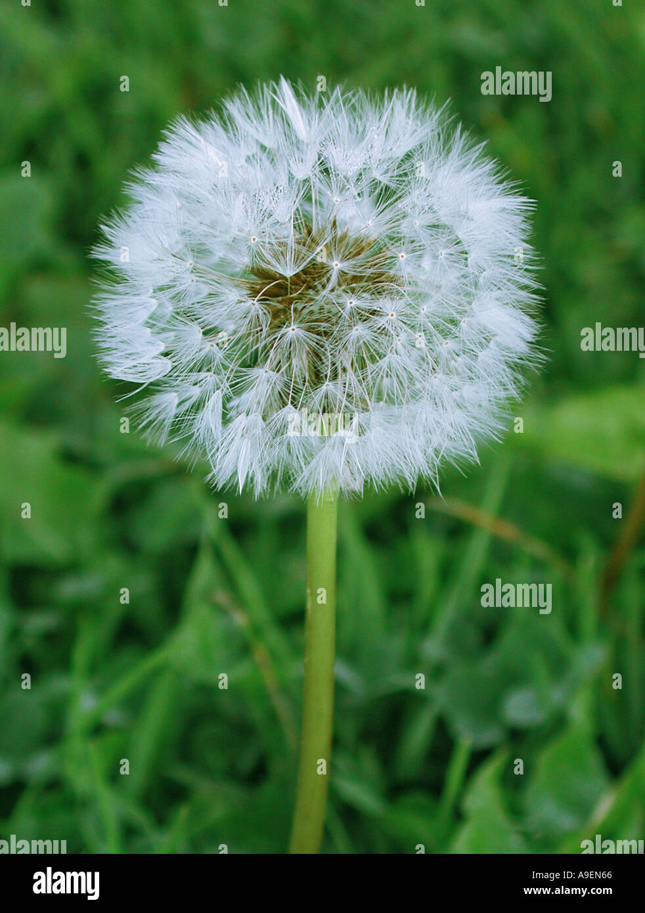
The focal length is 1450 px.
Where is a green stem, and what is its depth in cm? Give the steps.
Pixel: (316, 676)
Opposite edges: (308, 852), (324, 496)
Span in the image = √((324 − 308)² + (852 − 496)²) = 356 px
Real span ≈ 3.9 cm
Distance = focal length × real span / span in the image = 1450 × 3.9 / 356 = 15.9 cm
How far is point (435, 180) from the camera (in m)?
0.168
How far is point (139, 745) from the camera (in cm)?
20.7
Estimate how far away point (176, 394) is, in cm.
16.6
